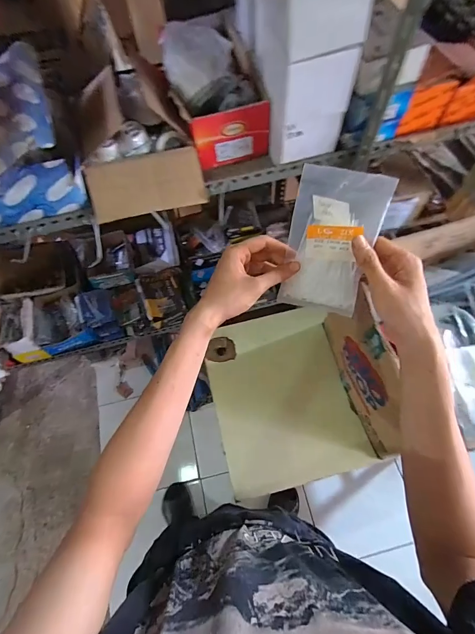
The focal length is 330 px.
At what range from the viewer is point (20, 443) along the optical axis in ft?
4.948

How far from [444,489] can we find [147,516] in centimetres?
127.4

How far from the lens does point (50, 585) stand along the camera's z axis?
0.838ft

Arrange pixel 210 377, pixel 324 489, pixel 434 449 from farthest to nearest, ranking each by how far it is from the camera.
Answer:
pixel 324 489
pixel 210 377
pixel 434 449

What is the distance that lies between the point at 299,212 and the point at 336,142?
0.356m

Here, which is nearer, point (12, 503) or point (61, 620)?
point (61, 620)

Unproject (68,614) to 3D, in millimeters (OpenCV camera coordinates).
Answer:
(-122, 214, 236)

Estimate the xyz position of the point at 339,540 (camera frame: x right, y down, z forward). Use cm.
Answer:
(33.5, 73.6, 108.1)

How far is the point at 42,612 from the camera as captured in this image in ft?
0.776

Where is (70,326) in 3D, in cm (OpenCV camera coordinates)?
(-54.3, 2.9, 106.7)

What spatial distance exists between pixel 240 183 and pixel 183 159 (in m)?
0.118

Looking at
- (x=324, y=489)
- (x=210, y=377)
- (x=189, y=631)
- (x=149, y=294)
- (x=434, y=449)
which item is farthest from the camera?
(x=324, y=489)

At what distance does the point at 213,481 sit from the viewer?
4.526 ft

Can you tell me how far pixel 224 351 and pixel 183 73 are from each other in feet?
1.909

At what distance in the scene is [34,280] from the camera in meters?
1.093

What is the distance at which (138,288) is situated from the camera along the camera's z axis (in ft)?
3.572

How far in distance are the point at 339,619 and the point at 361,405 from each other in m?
0.483

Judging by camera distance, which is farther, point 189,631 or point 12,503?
point 12,503

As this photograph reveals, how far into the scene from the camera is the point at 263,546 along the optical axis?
0.376 metres

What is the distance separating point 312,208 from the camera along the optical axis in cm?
36.0

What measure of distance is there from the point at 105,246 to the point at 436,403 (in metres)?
1.090

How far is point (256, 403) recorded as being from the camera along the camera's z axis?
72.8 centimetres

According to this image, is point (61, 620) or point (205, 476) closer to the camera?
point (61, 620)
